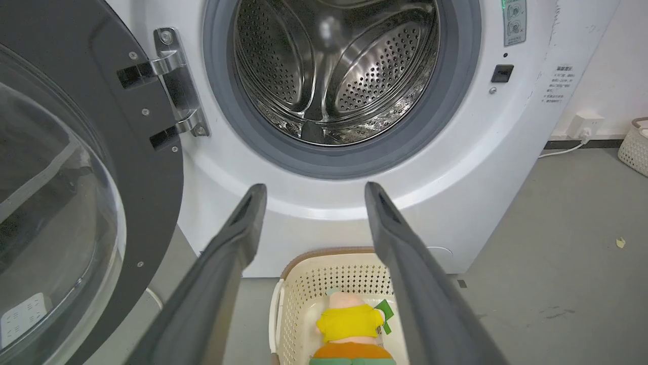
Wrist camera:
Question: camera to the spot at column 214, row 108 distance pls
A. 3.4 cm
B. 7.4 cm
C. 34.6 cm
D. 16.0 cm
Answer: C.

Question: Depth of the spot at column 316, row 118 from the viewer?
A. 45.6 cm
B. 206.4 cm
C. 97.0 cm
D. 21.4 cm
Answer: A.

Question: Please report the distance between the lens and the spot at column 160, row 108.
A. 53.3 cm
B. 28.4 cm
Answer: B.

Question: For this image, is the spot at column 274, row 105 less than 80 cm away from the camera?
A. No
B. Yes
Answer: B.

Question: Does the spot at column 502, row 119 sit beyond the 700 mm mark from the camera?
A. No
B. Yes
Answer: A.

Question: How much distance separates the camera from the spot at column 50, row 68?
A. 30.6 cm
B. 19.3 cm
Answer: B.

